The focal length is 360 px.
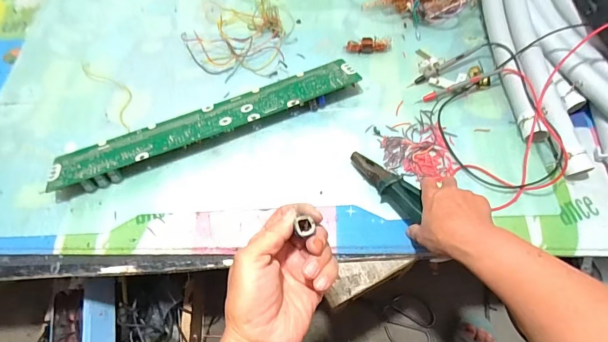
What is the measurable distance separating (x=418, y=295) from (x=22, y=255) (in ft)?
2.258

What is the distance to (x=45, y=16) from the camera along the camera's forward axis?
74.7 cm

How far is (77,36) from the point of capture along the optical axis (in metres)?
0.709

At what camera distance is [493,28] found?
24.52 inches

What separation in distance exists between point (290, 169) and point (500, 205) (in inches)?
11.97

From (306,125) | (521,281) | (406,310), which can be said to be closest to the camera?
(521,281)

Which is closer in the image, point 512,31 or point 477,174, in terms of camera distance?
point 477,174

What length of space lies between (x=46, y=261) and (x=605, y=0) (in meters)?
0.888

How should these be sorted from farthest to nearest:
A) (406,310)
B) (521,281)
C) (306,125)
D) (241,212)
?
(406,310)
(306,125)
(241,212)
(521,281)

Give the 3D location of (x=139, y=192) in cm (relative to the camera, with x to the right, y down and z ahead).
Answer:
(-25.2, 3.3, 55.2)

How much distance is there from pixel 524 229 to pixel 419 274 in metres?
0.285

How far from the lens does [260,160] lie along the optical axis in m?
0.562

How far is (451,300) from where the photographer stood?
0.696 m

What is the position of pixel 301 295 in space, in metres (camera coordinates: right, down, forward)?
(-0.002, 0.104, 0.303)

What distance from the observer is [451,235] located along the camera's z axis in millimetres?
379

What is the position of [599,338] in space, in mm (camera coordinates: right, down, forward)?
(211, 120, 257)

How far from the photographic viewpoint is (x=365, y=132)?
0.569 meters

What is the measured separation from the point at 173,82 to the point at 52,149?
0.731ft

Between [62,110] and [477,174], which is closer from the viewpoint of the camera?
[477,174]

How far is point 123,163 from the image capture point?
0.543m

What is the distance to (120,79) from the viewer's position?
0.650 meters

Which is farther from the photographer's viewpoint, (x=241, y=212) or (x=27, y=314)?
(x=27, y=314)

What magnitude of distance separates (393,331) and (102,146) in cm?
62.3
